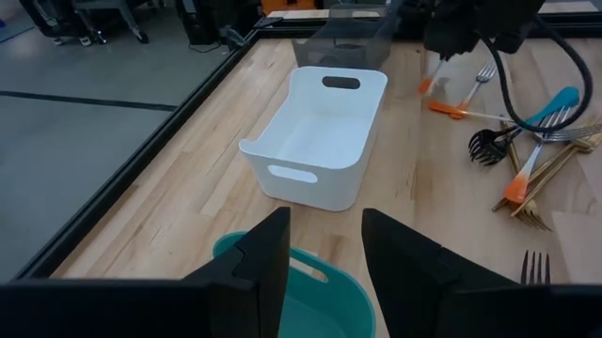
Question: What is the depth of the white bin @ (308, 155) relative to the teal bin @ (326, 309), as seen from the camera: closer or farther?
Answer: farther

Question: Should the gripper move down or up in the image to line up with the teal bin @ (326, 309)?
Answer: down

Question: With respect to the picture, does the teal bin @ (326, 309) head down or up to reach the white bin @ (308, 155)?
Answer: up

